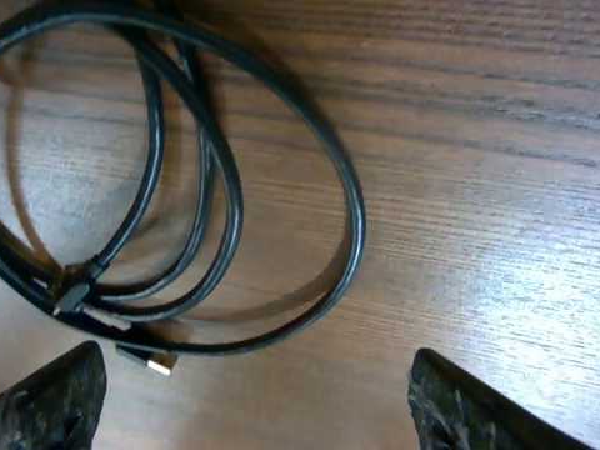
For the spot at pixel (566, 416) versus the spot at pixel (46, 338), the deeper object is the spot at pixel (46, 338).
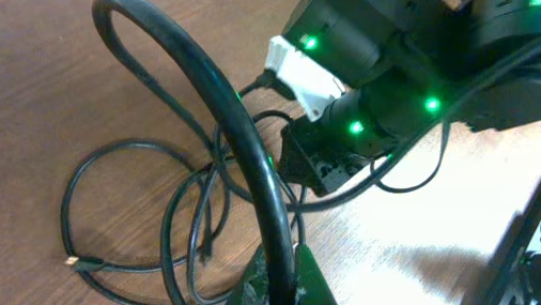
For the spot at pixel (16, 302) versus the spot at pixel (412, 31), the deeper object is the spot at pixel (16, 302).
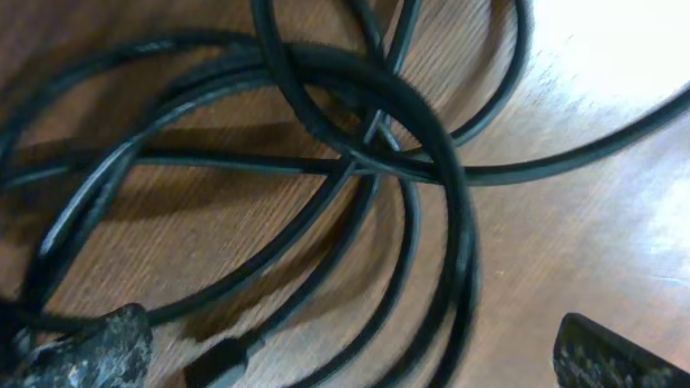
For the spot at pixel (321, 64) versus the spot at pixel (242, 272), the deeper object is the spot at pixel (242, 272).
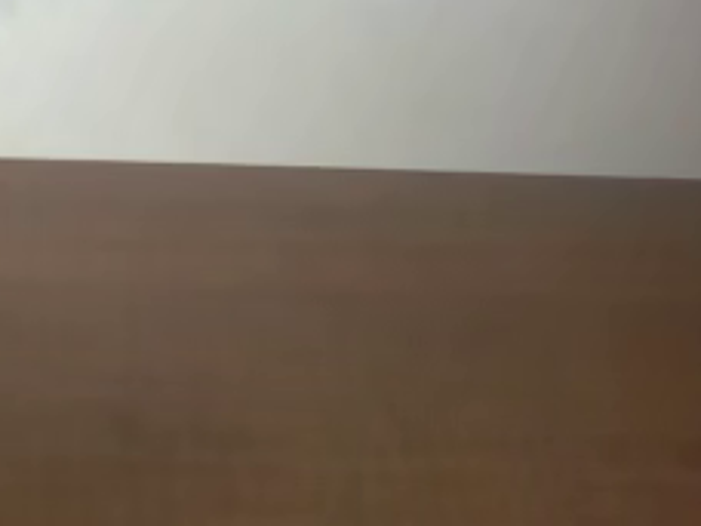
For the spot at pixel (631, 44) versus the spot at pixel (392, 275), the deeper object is the spot at pixel (631, 44).
